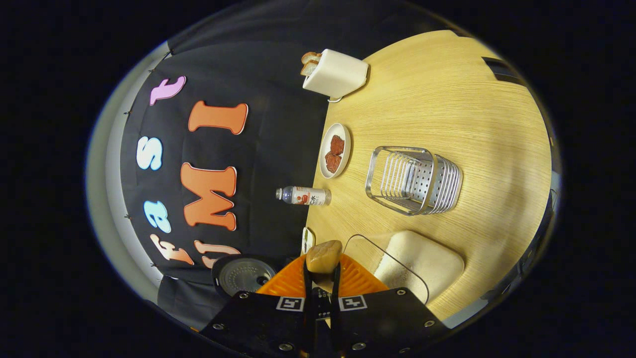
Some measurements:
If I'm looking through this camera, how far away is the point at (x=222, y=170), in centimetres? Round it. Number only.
65
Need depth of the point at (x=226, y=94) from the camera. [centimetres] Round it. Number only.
56
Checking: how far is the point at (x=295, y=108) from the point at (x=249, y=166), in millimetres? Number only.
376
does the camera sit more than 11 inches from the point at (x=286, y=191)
yes
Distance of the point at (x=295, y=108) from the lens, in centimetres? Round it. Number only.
69
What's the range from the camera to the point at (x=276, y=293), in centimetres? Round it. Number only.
7
